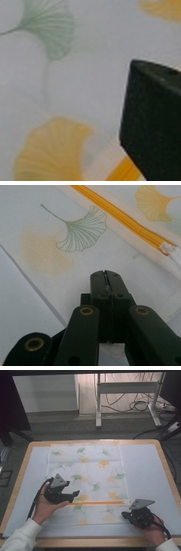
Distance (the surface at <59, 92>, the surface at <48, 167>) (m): 0.042
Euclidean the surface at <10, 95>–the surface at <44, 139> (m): 0.029
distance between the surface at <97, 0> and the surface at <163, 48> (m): 0.048
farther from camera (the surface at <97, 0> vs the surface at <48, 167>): surface at <97, 0>
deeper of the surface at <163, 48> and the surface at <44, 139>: surface at <163, 48>
